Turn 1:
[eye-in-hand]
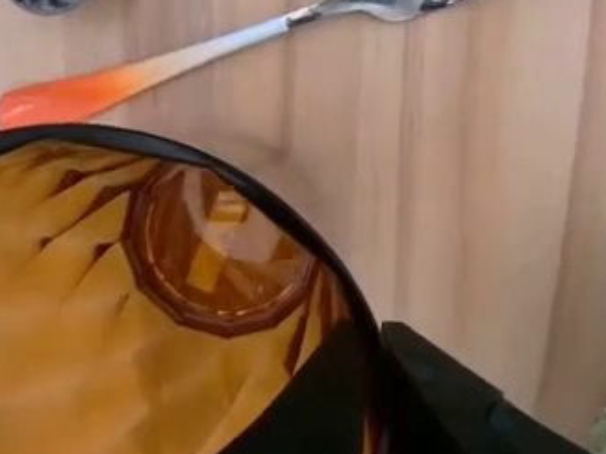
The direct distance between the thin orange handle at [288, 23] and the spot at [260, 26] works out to 8 millimetres.
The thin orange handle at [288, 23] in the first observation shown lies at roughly 184 millimetres from the camera.
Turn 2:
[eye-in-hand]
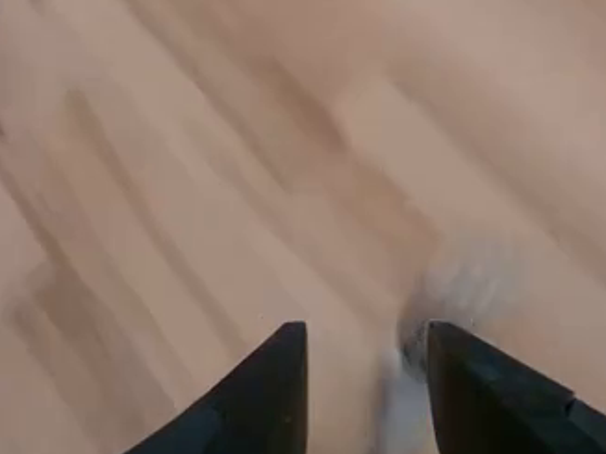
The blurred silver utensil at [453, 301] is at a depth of 171 millimetres.
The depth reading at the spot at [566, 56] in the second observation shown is 189 millimetres.
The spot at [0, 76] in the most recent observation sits 216 millimetres from the camera.
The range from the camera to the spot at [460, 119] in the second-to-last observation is 192 millimetres.
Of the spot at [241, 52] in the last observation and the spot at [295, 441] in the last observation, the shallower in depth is the spot at [295, 441] in the last observation.
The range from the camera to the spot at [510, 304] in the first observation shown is 208 millimetres.
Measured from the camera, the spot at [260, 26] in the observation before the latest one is 184 millimetres away.
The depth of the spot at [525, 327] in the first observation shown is 210 millimetres.
